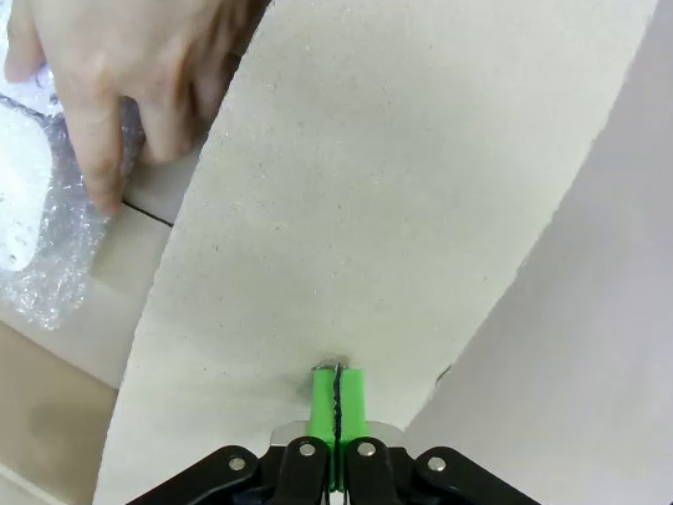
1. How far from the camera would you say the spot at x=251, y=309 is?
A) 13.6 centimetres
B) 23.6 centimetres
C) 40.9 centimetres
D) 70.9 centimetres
A)
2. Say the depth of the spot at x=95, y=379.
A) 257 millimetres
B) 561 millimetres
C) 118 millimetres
A)
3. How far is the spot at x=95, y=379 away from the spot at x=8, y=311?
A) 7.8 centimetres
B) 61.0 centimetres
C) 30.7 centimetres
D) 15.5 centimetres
A)
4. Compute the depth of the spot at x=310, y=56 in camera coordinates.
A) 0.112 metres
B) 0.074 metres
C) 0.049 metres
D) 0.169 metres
A)
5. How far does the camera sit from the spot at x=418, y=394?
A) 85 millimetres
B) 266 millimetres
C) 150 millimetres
C)
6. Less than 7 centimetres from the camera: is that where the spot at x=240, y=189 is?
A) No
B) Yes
A)
